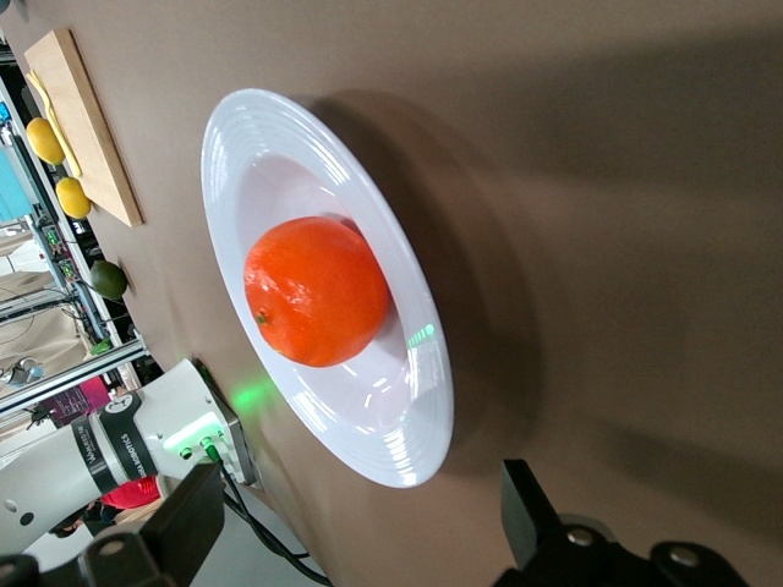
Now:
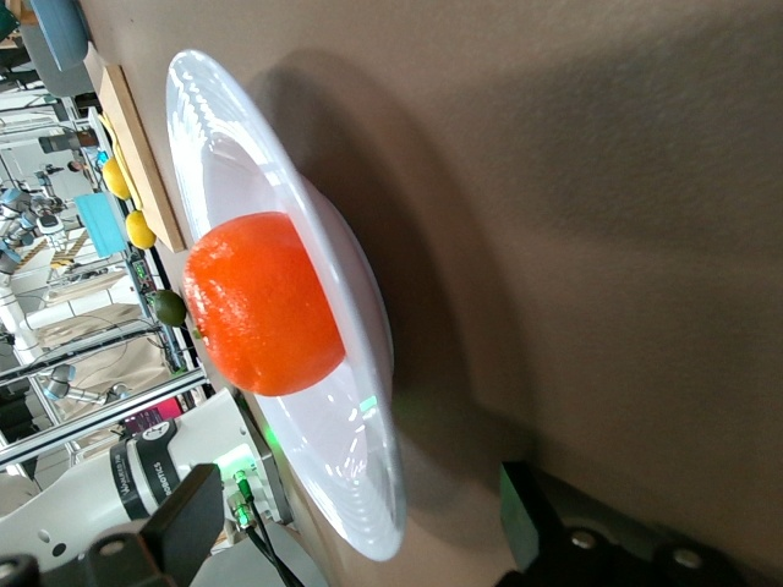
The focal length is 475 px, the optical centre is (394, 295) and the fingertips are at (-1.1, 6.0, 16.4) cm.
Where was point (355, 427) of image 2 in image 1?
[381, 391]
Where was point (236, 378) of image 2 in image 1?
[295, 356]
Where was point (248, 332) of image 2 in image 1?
[315, 318]
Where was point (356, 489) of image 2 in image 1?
[386, 436]
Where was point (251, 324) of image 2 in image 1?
[317, 312]
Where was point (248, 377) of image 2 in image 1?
[308, 354]
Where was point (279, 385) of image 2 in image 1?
[331, 359]
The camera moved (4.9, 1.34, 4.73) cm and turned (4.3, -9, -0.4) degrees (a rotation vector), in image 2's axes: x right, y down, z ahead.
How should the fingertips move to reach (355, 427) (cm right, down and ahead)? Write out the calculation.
Match in image 1: (381, 391)
Lens distortion: small
Without the rotation = (381, 391) rotated by (-4.3, 9, 0.4) degrees = (456, 430)
Shift in x = 456 - 355 = 101 px
Pixels from centre = 456 - 394 = 62 px
Depth = (focal length * move right - pixels from centre * move ahead) / shift = (475 * 4.9 - 62 * 4.73) / 101 = (2327.5 - 293.26) / 101 = 2034.24 / 101 = 20.1 cm
Right of the camera = (x - centre x) * depth / focal length = (355 - 394) * 20.1 / 475 = -1.7 cm
Down from the camera = (y - centre y) * depth / focal length = (427 - 295) * 20.1 / 475 = 5.6 cm
From the fingertips = (right, down, depth) - fingertips = (-1.7, 5.6, 20.1) - (-1.1, 6.0, 16.4) = (-0.6, -0.4, 3.7) cm
Between the fingers? no
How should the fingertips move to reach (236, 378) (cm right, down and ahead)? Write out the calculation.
Match in image 1: (295, 356)
Lens distortion: small
Without the rotation = (295, 356) rotated by (-4.3, 9, 0.4) degrees = (370, 391)
Shift in x = 370 - 236 = 134 px
Pixels from centre = 370 - 394 = -24 px
Depth = (focal length * move right - pixels from centre * move ahead) / shift = (475 * 4.9 - (-24) * 4.73) / 134 = (2327.5 - (-113.52)) / 134 = 2441.02 / 134 = 18.2 cm
Right of the camera = (x - centre x) * depth / focal length = (236 - 394) * 18.2 / 475 = -6.1 cm
Down from the camera = (y - centre y) * depth / focal length = (378 - 295) * 18.2 / 475 = 3.2 cm
From the fingertips = (right, down, depth) - fingertips = (-6.1, 3.2, 18.2) - (-1.1, 6.0, 16.4) = (-5.0, -2.8, 1.8) cm
Between the fingers? no
